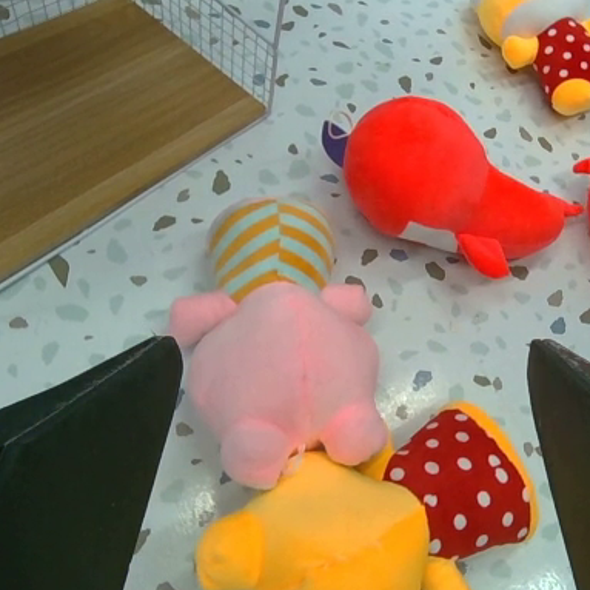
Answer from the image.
Query: How much approach distance remains between the fingertips and the pink toy near (285, 362)? A rough figure will do.
Result: ~0.09 meters
Query: From the wrist camera view, is the yellow toy near (342, 539) on the gripper's left side? Yes or no?
Result: Yes
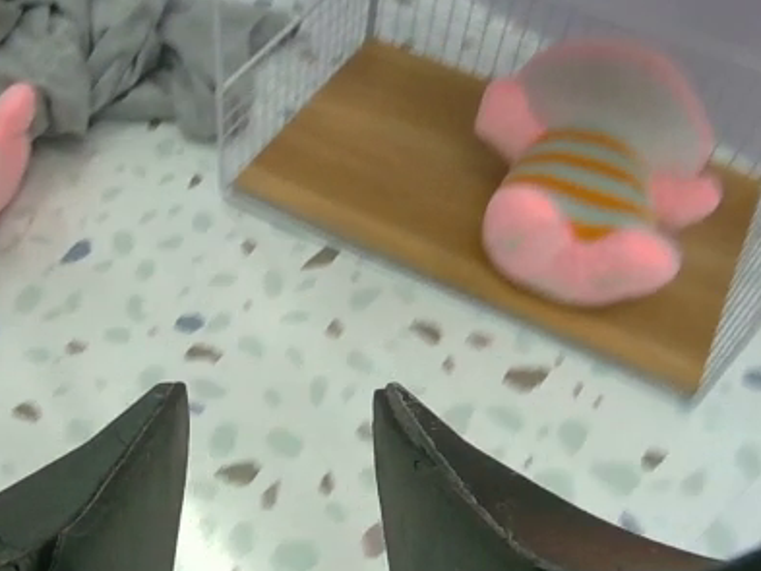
Query: How much approach distance remains between the fingertips and the grey cloth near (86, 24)? A rough figure will do.
Result: ~0.39 meters
Query: From the wrist camera view, is the grey cloth on the gripper's left side? Yes or no?
Result: Yes
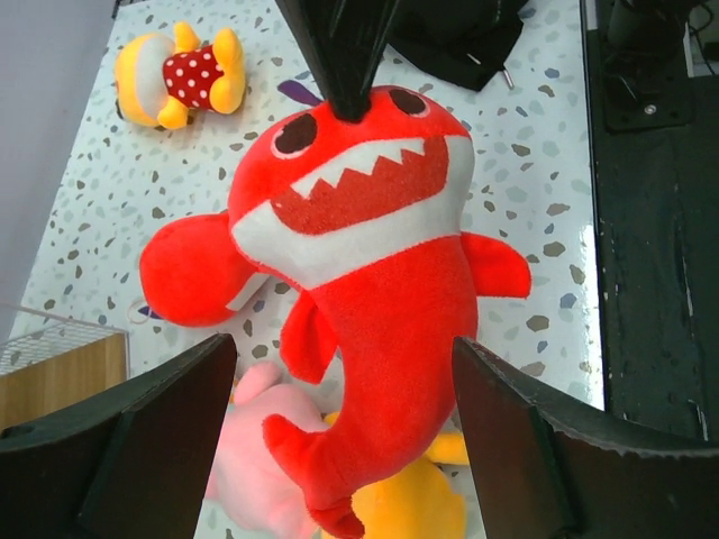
Query: How much approach distance remains between the fingertips and the red shark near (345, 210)? A rough figure will do.
Result: ~0.06 meters
Query: From the wrist camera view, is the pink toy on the gripper's left side? Yes or no?
Result: Yes
